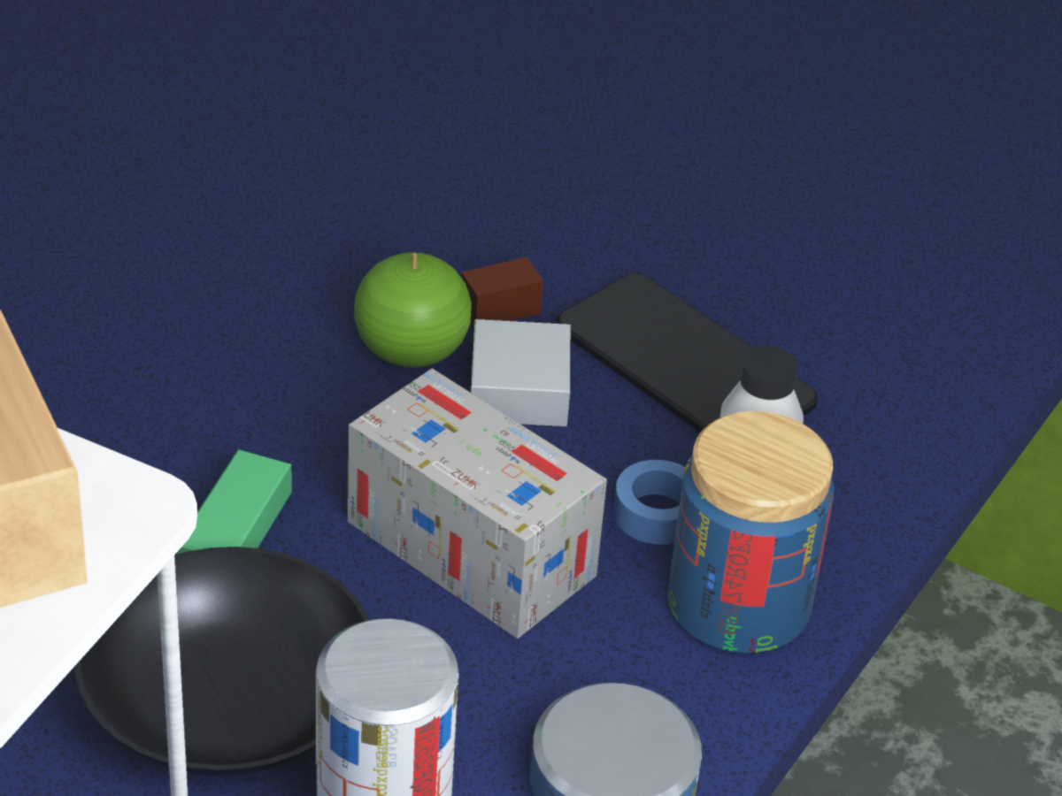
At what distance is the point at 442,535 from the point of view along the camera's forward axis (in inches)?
51.68

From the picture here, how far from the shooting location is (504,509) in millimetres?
1278

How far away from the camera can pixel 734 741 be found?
1.27 meters

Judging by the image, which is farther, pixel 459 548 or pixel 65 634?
pixel 459 548

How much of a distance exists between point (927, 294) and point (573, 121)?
285 millimetres

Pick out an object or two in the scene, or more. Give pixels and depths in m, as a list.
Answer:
- box [475,501]: 1.282 m
- phone [664,348]: 1.490 m

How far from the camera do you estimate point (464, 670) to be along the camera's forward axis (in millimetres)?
1293

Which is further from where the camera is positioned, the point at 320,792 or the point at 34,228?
the point at 34,228

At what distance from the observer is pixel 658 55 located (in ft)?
5.74

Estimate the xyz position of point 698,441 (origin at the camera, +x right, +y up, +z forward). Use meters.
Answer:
(0.088, -0.023, 1.270)

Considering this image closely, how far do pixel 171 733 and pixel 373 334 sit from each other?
0.47 metres

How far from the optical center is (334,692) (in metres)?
1.12

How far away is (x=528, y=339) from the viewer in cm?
145.8

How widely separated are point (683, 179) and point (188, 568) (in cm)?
50.5

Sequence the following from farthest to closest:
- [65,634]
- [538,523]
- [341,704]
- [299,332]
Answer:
[299,332] > [538,523] > [341,704] > [65,634]

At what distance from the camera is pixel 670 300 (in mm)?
1526

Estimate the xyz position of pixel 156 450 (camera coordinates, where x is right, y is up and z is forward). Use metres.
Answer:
(-0.217, -0.031, 1.407)

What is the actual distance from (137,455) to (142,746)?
237 millimetres
